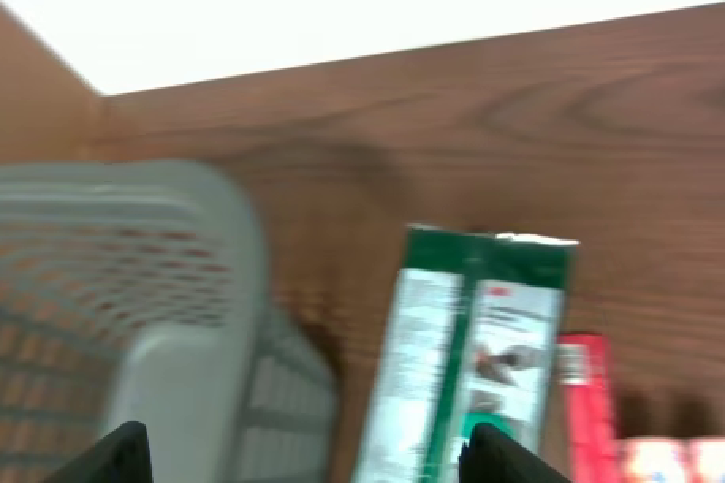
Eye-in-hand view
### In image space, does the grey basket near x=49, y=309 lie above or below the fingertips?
The grey basket near x=49, y=309 appears above the fingertips in the shot.

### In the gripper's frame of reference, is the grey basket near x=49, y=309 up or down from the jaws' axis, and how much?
Shift 158 millimeters down.

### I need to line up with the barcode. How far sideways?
211 millimeters to the right, roughly.

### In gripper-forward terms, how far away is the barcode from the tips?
Around 253 millimeters forward.

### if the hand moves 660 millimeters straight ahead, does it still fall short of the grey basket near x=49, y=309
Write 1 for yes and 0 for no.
0

